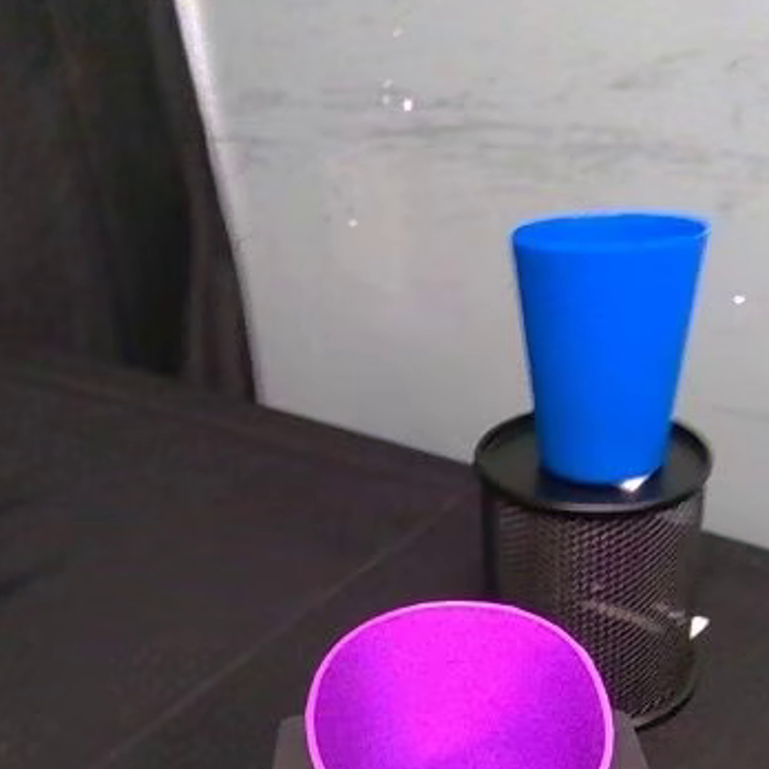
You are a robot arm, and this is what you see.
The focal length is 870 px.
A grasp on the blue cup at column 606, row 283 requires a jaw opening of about 5.0 cm.
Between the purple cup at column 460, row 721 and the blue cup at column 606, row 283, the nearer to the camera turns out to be the purple cup.
